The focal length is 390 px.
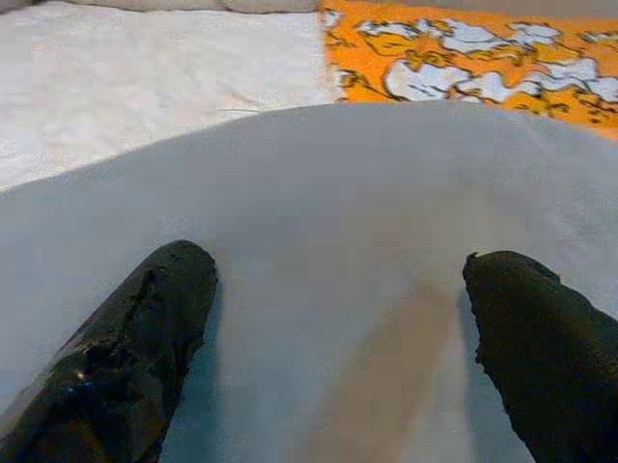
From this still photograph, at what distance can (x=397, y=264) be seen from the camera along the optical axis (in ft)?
0.38

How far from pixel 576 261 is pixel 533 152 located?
0.06 meters

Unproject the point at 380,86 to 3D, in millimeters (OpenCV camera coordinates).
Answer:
(103, -206, 569)

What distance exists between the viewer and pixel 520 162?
0.512ft

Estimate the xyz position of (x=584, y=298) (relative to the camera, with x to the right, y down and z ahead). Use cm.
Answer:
(5.2, 1.4, 7.4)

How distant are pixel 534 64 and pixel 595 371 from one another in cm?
76.9

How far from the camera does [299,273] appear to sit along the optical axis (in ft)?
0.37

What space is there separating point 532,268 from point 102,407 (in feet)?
0.29

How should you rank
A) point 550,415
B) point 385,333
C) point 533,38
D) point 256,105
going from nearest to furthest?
1. point 550,415
2. point 385,333
3. point 256,105
4. point 533,38

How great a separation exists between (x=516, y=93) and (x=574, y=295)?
23.73 inches

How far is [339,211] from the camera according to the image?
0.13 meters

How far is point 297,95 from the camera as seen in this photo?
22.03 inches

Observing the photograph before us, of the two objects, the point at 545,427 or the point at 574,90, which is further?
the point at 574,90

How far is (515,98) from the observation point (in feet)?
1.84

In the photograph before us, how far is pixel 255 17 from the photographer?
0.84 m

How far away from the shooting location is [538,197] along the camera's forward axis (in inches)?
5.68

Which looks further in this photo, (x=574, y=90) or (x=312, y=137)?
(x=574, y=90)

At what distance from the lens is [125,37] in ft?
2.36

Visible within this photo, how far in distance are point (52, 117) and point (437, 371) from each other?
0.54 meters

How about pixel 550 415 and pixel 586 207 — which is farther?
pixel 586 207

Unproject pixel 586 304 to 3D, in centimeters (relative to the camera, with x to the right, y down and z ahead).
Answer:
(5.1, 1.4, 7.2)

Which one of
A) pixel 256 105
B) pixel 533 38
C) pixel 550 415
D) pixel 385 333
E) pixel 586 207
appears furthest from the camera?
pixel 533 38

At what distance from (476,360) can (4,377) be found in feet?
0.36
